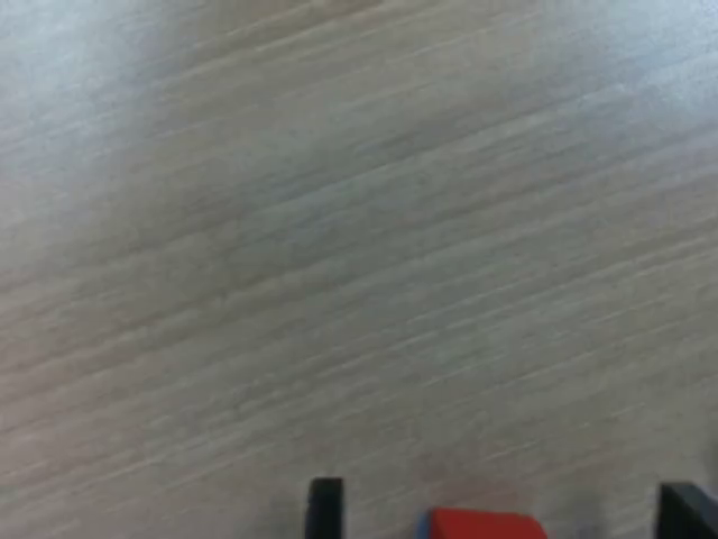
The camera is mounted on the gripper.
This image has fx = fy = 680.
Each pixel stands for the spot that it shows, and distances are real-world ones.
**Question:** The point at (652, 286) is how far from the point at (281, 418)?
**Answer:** 0.098 m

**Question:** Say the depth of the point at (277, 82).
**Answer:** 0.167 m

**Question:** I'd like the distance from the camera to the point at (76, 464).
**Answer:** 0.167 m

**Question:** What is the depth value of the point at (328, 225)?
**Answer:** 0.168 m

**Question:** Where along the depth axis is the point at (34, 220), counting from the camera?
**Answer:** 0.166 m

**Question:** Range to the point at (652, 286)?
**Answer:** 0.172 m

